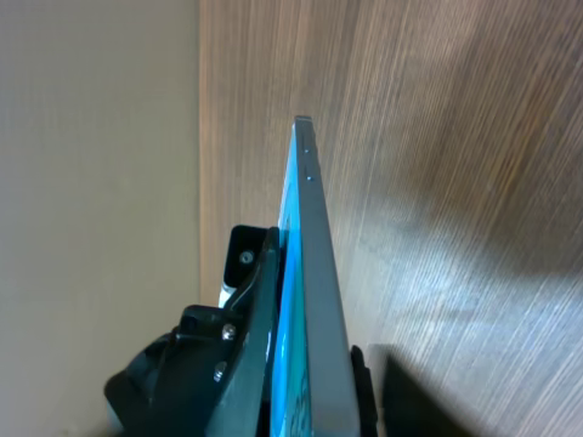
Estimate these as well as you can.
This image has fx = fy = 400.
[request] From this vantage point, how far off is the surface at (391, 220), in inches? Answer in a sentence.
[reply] In this image, the depth of the surface at (391, 220) is roughly 13.8in.
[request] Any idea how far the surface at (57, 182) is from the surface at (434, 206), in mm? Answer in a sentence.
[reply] The 3D distance between the surface at (57, 182) and the surface at (434, 206) comes to 408mm.
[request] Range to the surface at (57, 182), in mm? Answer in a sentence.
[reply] Along the camera's viewing axis, the surface at (57, 182) is 453mm out.
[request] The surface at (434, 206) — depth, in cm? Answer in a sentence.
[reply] The estimated depth of the surface at (434, 206) from the camera is 31.4cm.
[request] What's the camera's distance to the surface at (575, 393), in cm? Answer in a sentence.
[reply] Measured from the camera, the surface at (575, 393) is 27.5cm away.
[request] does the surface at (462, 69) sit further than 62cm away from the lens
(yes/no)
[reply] No.
